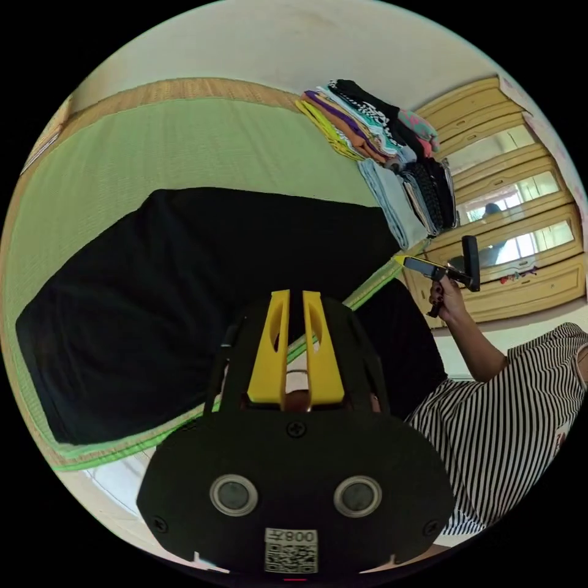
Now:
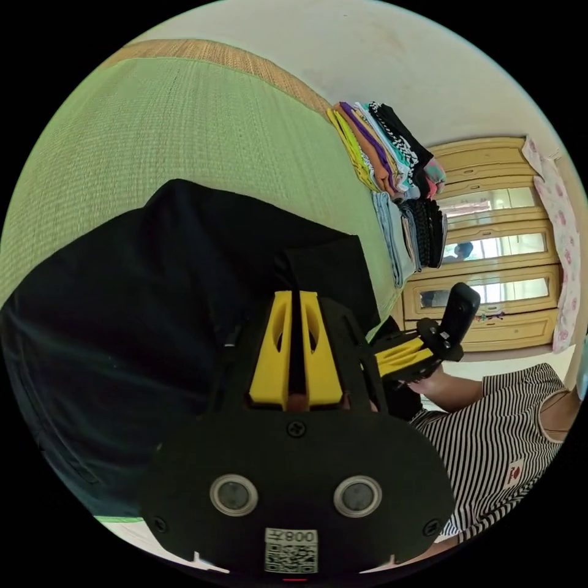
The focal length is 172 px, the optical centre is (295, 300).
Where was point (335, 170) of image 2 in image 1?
[300, 151]
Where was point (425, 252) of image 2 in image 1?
[436, 211]
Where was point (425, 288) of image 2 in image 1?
[453, 254]
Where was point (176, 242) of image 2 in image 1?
[149, 239]
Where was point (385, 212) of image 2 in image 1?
[373, 177]
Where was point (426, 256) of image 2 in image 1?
[438, 216]
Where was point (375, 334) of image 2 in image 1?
[373, 299]
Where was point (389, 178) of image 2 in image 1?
[368, 144]
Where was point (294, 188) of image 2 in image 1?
[246, 178]
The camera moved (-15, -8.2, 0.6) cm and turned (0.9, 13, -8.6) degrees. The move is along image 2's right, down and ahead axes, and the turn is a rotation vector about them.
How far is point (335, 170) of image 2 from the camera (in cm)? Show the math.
In image 1: (300, 151)
Lens distortion: too large to triangulate
Depth by eye ≈ 48.0 cm
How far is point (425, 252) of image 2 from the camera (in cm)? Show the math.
In image 1: (436, 211)
Lens distortion: too large to triangulate
Depth by eye ≈ 104.2 cm
